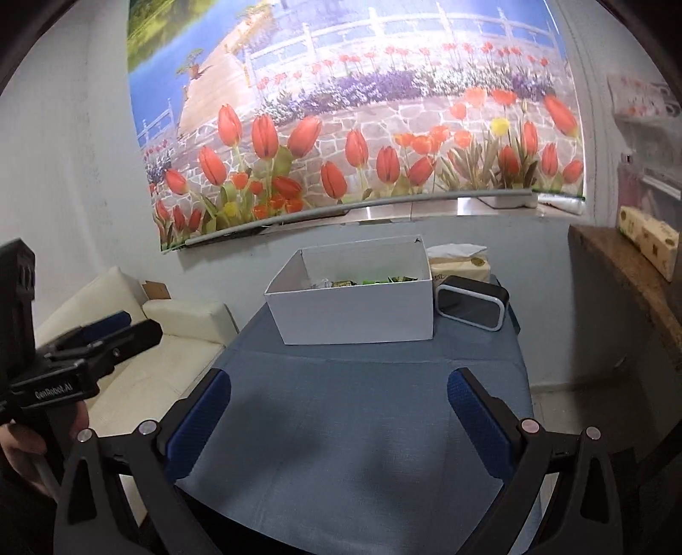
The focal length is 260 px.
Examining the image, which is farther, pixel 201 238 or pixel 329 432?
pixel 201 238

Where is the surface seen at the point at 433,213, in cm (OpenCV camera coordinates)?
(25.6, -21.5, 64.0)

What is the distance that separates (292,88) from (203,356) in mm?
992

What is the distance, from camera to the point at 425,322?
418mm

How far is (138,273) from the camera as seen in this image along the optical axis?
1171 millimetres

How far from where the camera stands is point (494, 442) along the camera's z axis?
0.064 meters

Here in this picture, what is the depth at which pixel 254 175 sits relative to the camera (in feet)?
2.166

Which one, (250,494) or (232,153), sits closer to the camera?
(250,494)

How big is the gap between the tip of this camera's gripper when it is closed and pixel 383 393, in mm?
267

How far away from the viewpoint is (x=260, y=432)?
338 mm

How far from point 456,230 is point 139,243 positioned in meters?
1.367

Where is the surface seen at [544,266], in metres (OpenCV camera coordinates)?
(0.589, -0.081, 0.566)

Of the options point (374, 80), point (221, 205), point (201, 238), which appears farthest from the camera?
point (201, 238)

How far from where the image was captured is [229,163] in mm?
650

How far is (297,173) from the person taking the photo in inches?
25.02

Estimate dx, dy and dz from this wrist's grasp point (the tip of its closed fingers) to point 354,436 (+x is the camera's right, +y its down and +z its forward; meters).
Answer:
(0.022, 0.150, 0.183)

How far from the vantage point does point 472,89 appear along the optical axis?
413 mm

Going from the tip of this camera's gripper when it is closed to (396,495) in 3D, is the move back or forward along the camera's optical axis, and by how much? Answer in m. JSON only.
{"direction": "forward", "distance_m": 0.098}

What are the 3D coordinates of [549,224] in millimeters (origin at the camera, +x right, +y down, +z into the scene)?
(567, -188, 508)

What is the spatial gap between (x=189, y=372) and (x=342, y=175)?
34.52 inches

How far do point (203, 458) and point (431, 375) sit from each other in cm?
37.4

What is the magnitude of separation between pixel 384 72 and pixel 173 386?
1.190 metres

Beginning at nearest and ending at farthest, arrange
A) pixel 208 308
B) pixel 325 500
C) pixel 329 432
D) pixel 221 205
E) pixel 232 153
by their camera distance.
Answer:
pixel 325 500
pixel 329 432
pixel 232 153
pixel 221 205
pixel 208 308

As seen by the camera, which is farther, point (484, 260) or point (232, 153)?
point (232, 153)

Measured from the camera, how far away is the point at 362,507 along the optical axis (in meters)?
0.223

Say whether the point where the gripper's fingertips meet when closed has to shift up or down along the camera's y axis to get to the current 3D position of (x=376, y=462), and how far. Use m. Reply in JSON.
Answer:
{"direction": "down", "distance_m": 0.169}

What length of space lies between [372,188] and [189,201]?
1.977 ft
